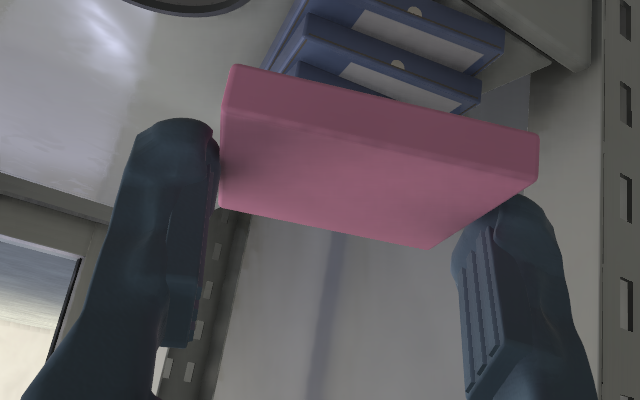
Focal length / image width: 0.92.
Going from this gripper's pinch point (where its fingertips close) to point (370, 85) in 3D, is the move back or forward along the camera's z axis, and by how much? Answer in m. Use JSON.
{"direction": "forward", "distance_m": 0.107}

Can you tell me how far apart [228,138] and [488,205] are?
48 mm

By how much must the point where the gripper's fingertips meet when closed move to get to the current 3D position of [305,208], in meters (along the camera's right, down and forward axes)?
(-0.008, 0.001, 0.005)

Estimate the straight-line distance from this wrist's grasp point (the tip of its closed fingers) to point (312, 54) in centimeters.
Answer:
10.8

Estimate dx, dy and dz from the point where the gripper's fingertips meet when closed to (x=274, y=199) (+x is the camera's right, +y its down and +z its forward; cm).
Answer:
(-1.4, -0.1, 0.2)

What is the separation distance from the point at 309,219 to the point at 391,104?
4.7 cm

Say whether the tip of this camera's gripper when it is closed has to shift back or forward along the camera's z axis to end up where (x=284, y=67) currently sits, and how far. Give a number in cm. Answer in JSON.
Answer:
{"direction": "forward", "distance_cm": 10.5}

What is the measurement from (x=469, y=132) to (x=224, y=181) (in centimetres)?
5.0

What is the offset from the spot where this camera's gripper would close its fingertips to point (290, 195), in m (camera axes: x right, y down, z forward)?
(-0.011, -0.002, -0.002)

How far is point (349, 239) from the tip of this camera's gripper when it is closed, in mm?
521

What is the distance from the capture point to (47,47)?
11.35 inches

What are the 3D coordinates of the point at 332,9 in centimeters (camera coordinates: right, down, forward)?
(0.4, -6.7, 20.7)

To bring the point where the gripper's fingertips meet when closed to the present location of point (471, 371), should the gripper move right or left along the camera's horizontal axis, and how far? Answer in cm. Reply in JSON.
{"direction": "right", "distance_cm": 2.1}

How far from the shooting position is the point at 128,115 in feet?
1.142

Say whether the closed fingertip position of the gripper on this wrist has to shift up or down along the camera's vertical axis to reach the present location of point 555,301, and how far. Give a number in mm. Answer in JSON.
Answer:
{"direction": "down", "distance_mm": 17}

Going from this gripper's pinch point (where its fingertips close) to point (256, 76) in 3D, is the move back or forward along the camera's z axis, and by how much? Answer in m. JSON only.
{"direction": "back", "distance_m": 0.031}

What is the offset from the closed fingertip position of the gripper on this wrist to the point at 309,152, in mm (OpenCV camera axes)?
(-6, -9, -24)

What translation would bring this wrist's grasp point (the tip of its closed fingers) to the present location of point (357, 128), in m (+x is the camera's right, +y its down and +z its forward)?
(0.001, -0.012, -0.031)

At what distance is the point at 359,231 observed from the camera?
13.7 centimetres

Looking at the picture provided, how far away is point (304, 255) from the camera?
0.712m
